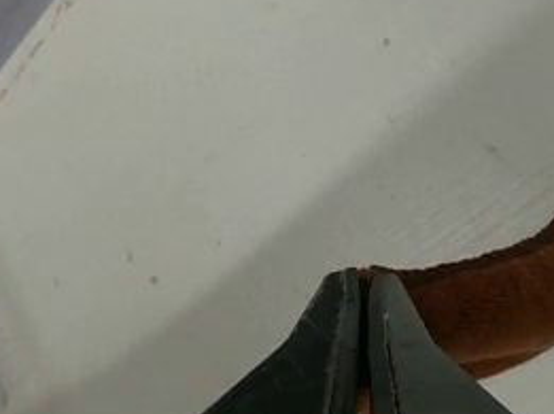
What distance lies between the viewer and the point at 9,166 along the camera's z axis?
2.195 ft

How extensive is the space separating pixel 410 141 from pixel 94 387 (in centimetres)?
34.2

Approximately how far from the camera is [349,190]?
0.471m

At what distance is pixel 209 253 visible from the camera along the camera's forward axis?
0.550 m

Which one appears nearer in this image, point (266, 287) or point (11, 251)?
point (266, 287)

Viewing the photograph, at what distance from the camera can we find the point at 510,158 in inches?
15.97

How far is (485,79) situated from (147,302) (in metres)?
0.299

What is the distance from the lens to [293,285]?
0.509 m

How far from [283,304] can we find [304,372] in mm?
423

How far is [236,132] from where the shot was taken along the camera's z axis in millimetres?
517

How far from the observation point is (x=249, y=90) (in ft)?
1.655

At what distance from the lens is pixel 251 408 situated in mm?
87

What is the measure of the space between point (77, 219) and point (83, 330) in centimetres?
8.5

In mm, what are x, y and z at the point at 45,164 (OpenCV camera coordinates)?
(-169, -32, 640)

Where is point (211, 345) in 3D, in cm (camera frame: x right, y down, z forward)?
(-4.2, 9.1, 56.4)

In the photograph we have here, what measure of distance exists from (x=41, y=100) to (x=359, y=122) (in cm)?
27.7

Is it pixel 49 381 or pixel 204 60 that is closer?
pixel 204 60

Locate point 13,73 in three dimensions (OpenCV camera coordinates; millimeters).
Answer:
(-194, -100, 644)

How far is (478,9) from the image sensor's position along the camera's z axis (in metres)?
0.403

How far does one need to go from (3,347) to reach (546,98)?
0.513 meters
